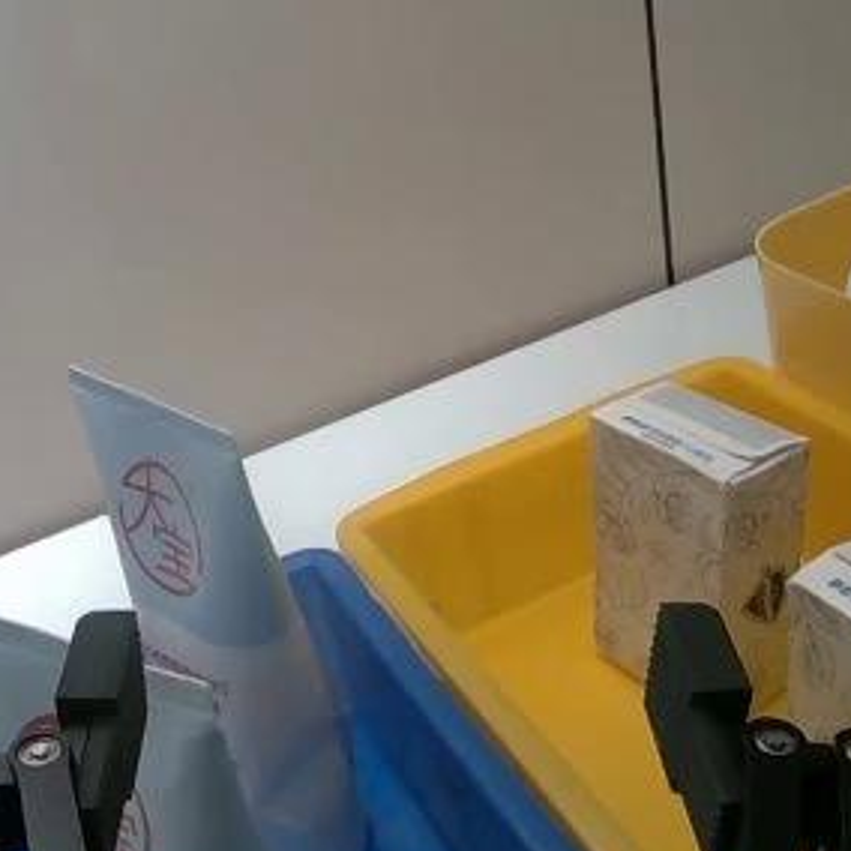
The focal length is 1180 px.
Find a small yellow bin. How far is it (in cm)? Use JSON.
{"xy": [480, 558], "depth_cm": 44.8}
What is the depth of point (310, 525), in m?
0.544
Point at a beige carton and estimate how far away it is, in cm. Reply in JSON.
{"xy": [699, 486], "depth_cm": 34.9}
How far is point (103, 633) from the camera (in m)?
0.168
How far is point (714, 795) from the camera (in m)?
0.145
